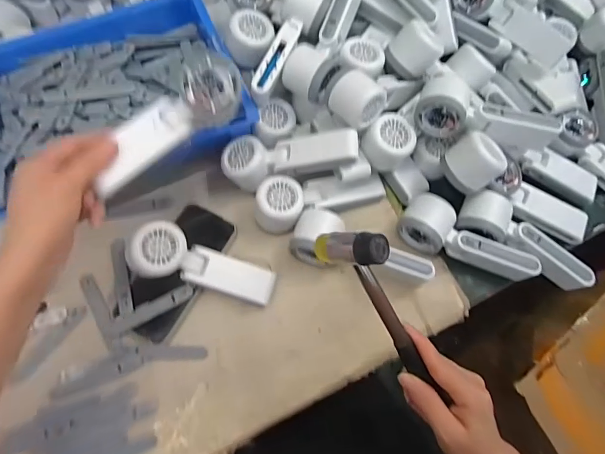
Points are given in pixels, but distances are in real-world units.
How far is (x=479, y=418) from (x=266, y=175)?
0.326 meters

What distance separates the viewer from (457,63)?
1.707 ft

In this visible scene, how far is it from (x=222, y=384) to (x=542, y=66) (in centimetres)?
55.7

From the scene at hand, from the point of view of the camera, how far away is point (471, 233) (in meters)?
0.475

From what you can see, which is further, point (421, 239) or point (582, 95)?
point (582, 95)

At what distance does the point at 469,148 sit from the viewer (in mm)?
444

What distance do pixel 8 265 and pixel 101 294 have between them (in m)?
0.203

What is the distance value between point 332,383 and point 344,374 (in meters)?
0.017

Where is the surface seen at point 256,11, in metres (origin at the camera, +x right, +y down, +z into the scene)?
(-0.058, -0.275, 0.492)

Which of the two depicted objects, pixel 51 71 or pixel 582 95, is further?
pixel 582 95

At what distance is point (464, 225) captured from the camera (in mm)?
485

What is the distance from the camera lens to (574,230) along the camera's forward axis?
1.668 ft

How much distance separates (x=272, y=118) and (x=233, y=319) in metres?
0.249

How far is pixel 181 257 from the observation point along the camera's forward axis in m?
0.452

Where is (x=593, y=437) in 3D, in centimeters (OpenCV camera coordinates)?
(48.3, 34.5, 68.4)

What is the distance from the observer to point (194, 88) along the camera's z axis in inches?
14.50

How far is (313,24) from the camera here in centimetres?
47.7

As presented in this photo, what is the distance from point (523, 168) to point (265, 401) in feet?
1.411

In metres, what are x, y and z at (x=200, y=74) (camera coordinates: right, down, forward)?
(-0.094, -0.143, 0.366)

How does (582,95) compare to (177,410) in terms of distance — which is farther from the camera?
(582,95)

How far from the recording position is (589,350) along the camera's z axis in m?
0.700
